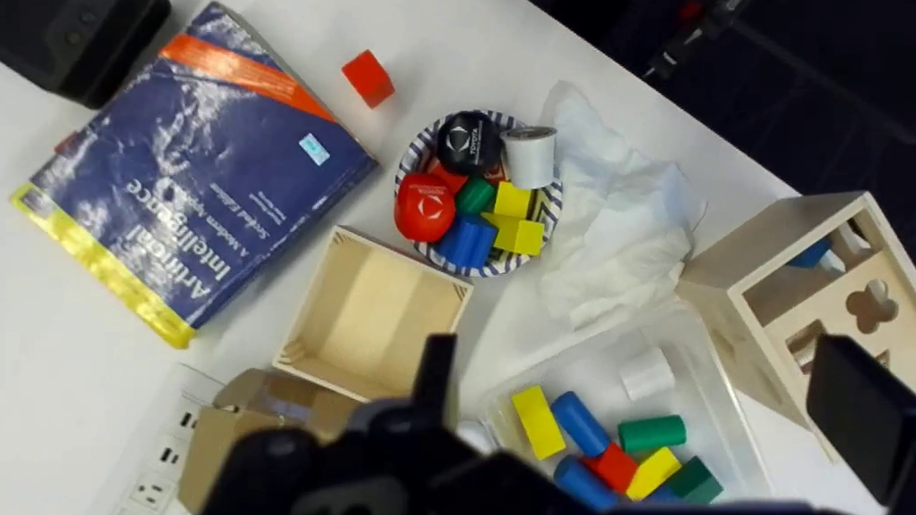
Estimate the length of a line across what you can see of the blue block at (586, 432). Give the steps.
Actual size ~ 6.6 cm
Endpoints: (558, 398), (602, 452)
Size in the image = sqrt((602 - 558)**2 + (452 - 398)**2) = 70 px
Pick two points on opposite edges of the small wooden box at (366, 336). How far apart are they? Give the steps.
Actual size ~ 13.9 cm
Endpoints: (341, 392), (405, 255)
Size in the image = sqrt((405 - 341)**2 + (392 - 255)**2) = 151 px
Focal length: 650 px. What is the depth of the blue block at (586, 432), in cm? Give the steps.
Distance = focal length * actual size / size in the image = 650 * 6.6 / 70 = 61.3 cm
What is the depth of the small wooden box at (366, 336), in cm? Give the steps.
Distance = focal length * actual size / size in the image = 650 * 13.9 / 151 = 59.8 cm
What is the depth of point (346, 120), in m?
0.600
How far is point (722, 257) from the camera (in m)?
0.590
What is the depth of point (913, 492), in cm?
9.1
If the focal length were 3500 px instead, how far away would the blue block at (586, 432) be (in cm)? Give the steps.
Distance = focal length * actual size / size in the image = 3500 * 6.6 / 70 = 330.0 cm
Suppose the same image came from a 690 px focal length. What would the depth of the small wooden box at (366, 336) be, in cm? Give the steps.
Distance = focal length * actual size / size in the image = 690 * 13.9 / 151 = 63.5 cm
